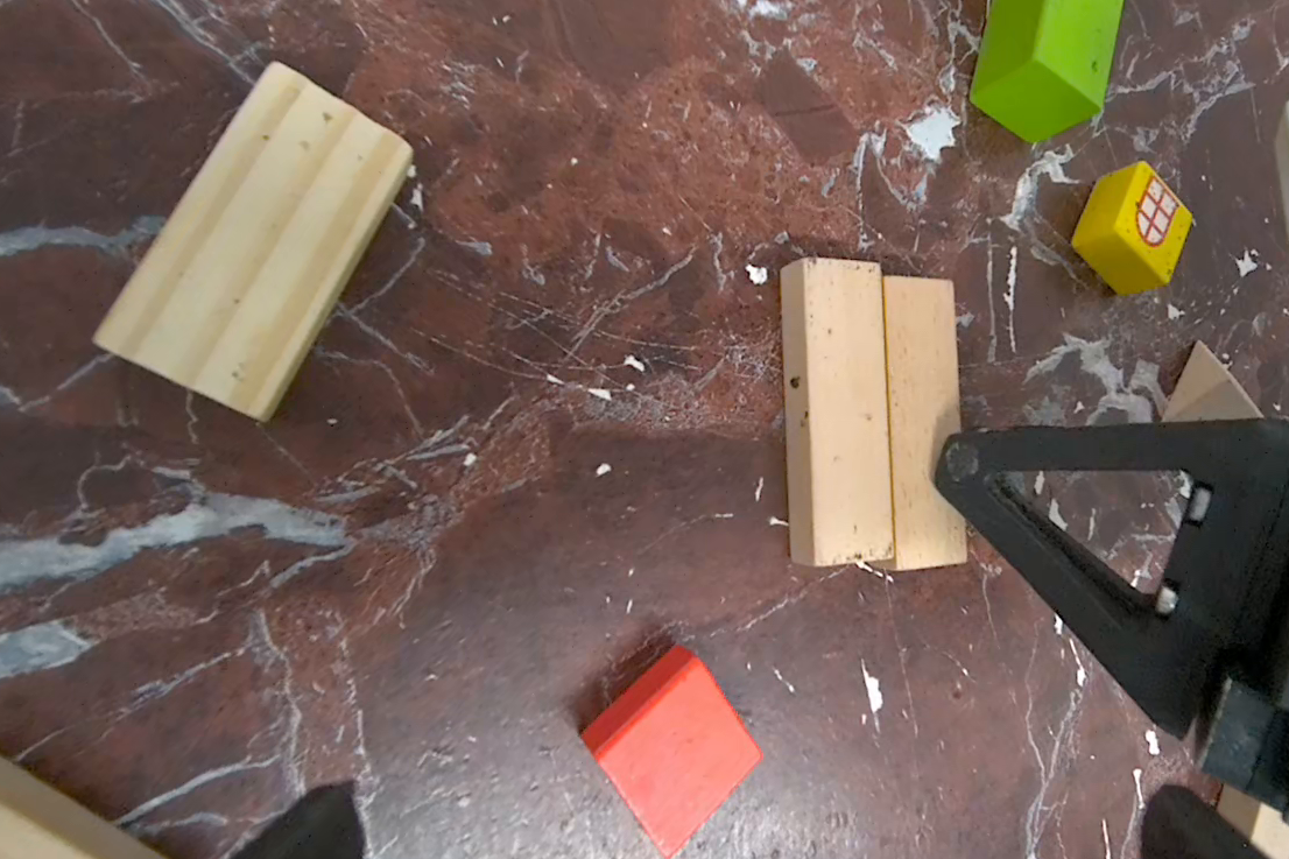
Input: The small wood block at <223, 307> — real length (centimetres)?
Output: 6.0
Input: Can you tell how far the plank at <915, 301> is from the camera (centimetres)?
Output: 22.0
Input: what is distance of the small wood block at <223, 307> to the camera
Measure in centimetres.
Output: 14.8
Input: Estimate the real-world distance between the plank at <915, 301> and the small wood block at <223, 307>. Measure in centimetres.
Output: 16.2
